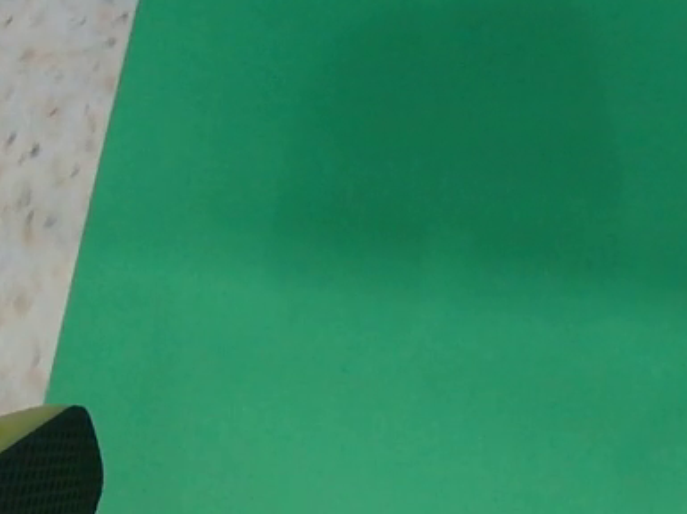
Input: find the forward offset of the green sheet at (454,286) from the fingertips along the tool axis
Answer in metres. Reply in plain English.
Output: Moving straight along its axis, the tool tip reaches the level of the green sheet at (454,286) after 0.075 m.
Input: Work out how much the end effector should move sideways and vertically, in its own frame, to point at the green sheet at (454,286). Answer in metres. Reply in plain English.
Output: The alignment correction needed for the green sheet at (454,286) in the gripper's own frame is 0.006 m right and 0.027 m down.
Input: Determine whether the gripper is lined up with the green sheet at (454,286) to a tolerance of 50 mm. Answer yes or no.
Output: yes
